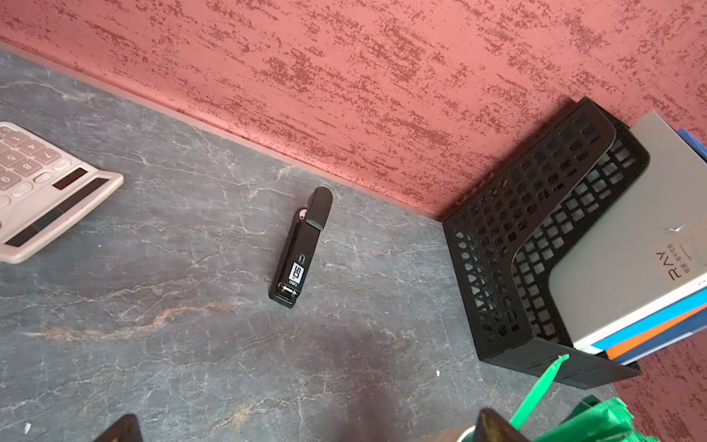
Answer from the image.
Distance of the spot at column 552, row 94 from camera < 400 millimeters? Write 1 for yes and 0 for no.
0
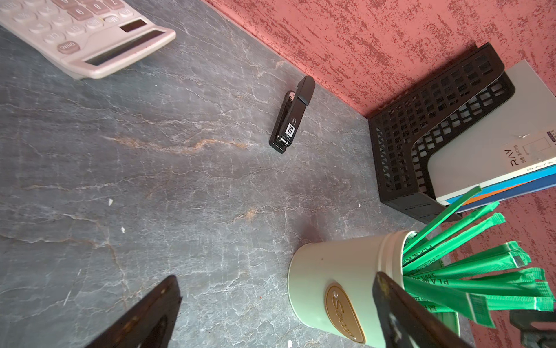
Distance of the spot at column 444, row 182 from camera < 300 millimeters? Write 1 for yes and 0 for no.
0
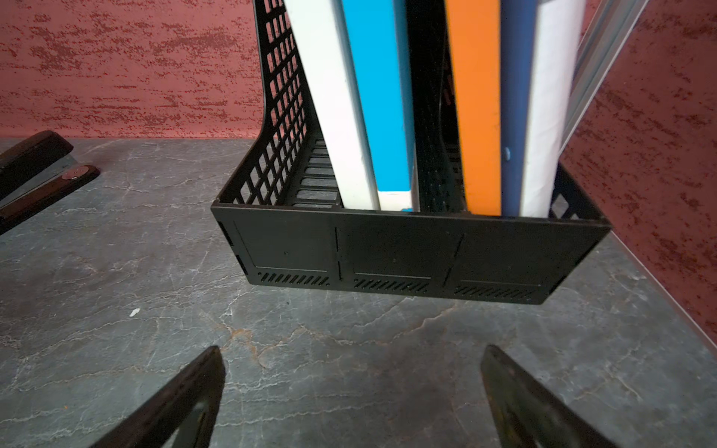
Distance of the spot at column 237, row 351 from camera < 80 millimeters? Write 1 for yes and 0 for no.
0
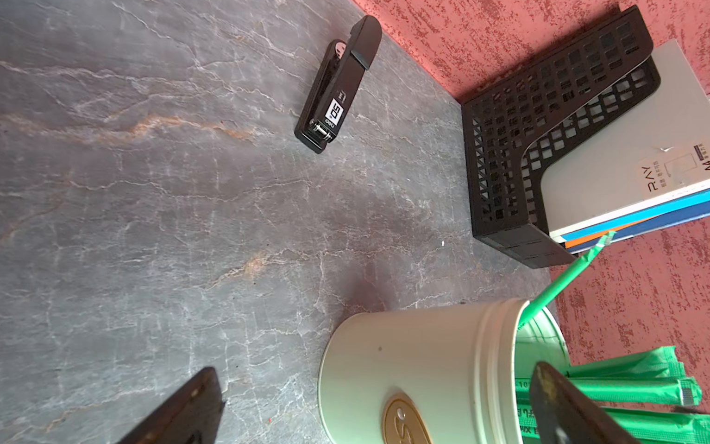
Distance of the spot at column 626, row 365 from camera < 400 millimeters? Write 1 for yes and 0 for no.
1
